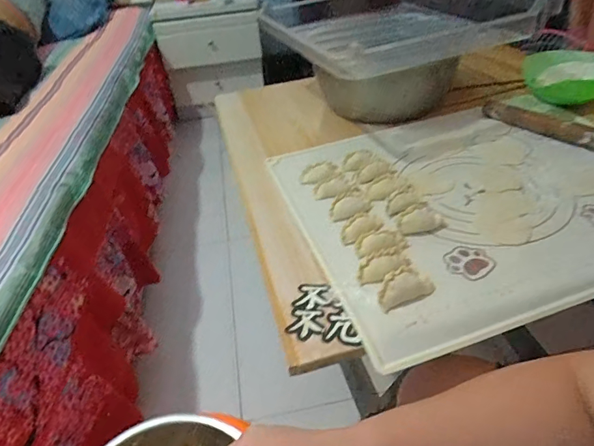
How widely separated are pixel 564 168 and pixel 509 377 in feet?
1.19

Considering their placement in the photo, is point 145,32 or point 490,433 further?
point 145,32

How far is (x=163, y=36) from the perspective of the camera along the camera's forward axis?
6.711 ft

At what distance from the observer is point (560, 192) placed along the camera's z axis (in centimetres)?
53.0

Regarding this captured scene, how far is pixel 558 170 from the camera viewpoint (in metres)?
0.57

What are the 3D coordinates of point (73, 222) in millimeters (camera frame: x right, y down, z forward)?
(-428, -1, 803)

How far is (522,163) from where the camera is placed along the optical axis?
1.950 feet

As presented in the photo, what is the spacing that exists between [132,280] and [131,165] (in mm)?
430

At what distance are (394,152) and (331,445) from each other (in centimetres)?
46.5

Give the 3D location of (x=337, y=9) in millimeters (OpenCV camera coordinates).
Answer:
(88, -461, 905)

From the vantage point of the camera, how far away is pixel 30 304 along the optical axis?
1.978 feet

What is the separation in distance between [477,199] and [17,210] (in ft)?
2.62

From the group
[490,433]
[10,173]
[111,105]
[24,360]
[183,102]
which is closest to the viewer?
[490,433]

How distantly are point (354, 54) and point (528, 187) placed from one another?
0.30 m

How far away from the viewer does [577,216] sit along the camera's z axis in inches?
19.35

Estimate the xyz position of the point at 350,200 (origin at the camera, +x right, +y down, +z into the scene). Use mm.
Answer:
(69, -29, 537)

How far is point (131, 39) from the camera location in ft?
5.03

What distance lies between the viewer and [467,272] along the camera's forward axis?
1.444 ft

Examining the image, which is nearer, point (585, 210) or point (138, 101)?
point (585, 210)

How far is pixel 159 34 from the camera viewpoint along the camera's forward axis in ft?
6.71

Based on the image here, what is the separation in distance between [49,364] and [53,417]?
0.07 m

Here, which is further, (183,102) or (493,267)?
(183,102)

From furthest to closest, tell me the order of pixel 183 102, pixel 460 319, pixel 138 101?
pixel 183 102, pixel 138 101, pixel 460 319
